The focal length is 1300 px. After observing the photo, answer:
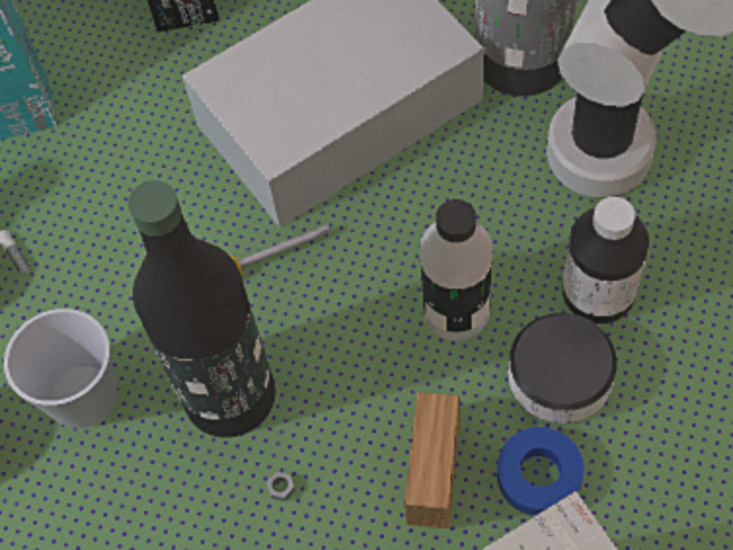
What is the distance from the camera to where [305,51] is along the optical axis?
1.13 metres

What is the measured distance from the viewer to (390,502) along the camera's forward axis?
1.01m

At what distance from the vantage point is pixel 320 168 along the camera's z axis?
110.7cm

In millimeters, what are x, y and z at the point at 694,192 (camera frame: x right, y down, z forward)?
(287, -72, 1130)

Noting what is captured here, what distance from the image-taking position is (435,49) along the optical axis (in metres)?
1.12

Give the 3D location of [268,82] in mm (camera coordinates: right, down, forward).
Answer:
(-84, -164, 1119)

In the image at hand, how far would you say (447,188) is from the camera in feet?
3.76

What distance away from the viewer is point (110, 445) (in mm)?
1052

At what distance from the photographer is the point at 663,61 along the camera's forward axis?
1.20 meters

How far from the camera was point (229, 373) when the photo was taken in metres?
0.95

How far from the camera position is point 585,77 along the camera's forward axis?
1.01 metres
